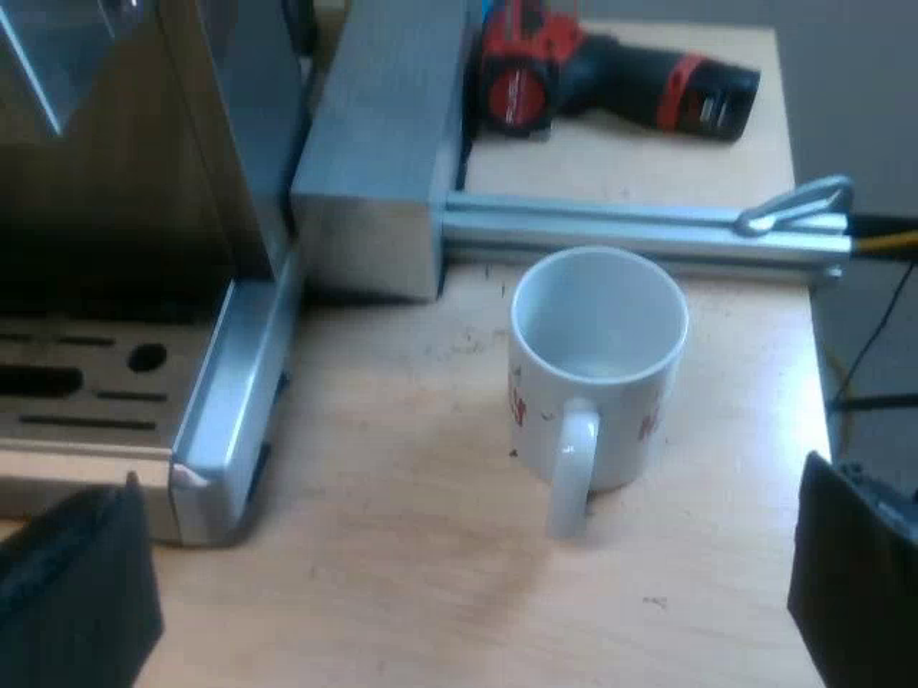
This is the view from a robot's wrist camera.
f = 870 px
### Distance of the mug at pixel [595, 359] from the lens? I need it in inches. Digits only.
19

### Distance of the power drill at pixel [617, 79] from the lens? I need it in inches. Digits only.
24

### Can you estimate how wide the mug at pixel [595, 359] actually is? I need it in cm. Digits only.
7

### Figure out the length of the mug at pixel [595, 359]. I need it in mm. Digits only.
125

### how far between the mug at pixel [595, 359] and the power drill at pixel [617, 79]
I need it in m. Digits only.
0.25

